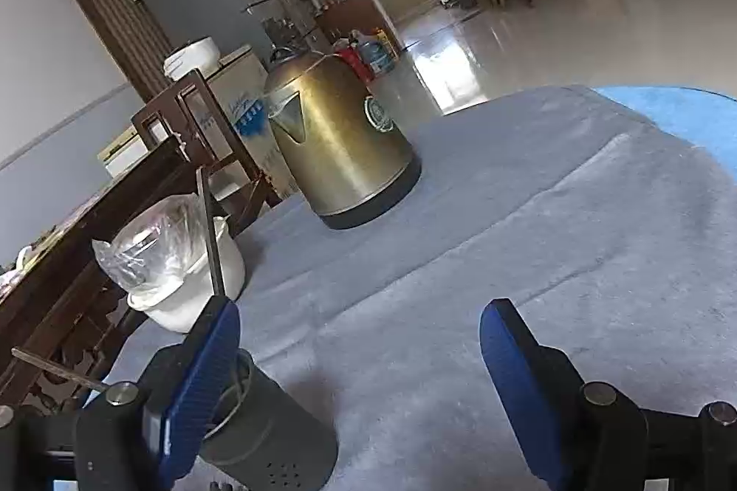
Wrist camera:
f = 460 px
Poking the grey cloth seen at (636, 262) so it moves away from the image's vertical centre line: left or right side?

Left.

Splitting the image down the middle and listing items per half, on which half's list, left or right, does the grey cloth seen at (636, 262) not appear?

Left.

